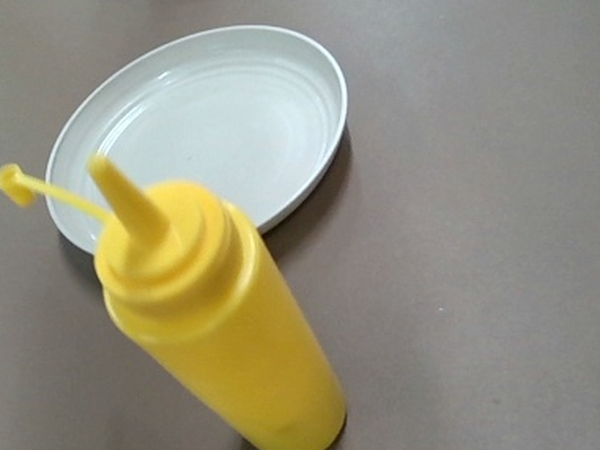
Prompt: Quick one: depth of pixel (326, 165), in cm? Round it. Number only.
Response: 33

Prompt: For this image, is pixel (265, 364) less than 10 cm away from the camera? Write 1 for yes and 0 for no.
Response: 0

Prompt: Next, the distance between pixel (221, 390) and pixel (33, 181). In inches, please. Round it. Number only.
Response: 4

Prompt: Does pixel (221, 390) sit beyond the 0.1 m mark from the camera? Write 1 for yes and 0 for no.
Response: 1

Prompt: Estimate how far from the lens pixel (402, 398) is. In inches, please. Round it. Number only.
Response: 11

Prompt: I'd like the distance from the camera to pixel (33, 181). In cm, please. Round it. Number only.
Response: 20

